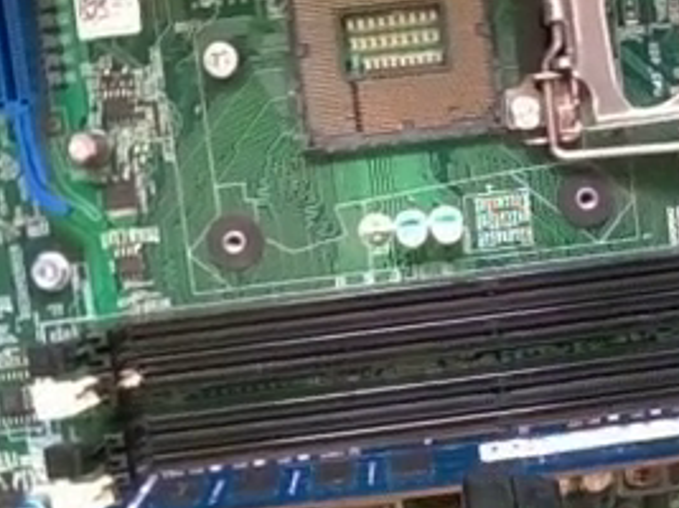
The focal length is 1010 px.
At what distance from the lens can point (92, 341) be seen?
20.4cm

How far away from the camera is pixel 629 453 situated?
0.595 feet

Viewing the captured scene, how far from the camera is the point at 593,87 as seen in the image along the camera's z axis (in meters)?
0.198

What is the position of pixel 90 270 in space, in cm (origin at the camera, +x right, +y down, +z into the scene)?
(-5.2, 0.3, 21.7)

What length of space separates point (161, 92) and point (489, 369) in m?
0.089

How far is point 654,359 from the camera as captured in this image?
20.7cm

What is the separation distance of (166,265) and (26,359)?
1.42 inches

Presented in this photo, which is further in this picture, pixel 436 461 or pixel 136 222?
pixel 136 222

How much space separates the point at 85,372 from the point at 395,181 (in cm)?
7.3

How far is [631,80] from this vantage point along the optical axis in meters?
0.205

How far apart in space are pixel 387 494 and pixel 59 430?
0.070 meters

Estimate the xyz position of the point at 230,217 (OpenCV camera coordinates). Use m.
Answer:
(-0.022, -0.008, 0.213)

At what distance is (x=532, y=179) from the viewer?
209mm

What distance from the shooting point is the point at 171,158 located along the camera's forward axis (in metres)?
0.213

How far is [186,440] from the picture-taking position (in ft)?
0.700
